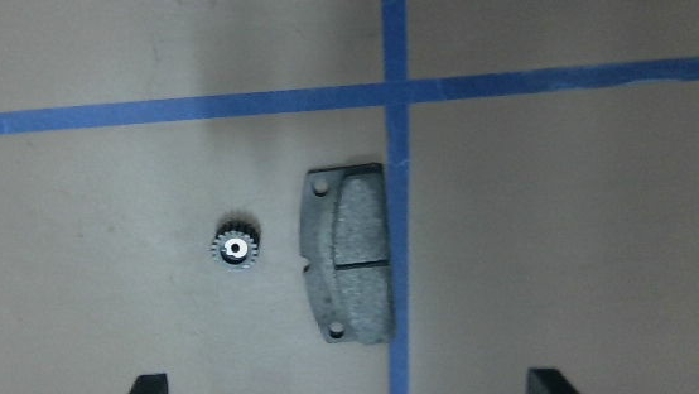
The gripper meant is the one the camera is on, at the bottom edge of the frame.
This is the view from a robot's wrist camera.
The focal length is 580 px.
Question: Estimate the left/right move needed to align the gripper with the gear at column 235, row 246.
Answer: Maybe 43 mm to the left.

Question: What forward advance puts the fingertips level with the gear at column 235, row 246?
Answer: Estimated 112 mm.

